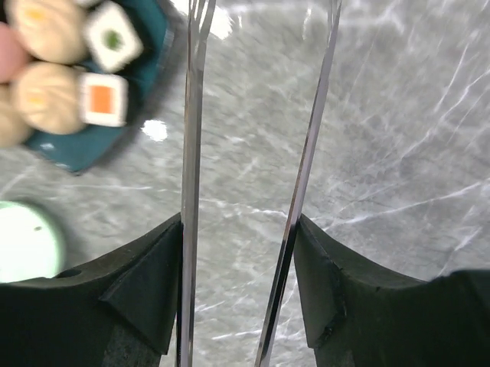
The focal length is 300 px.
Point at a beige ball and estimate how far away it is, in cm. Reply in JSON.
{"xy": [44, 91], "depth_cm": 23.4}
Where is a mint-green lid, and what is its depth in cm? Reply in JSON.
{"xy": [31, 238], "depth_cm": 32.2}
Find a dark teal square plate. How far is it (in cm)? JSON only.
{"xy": [75, 152], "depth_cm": 27.4}
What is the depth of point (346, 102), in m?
0.260
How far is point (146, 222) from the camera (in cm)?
31.4
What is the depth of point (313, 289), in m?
0.098
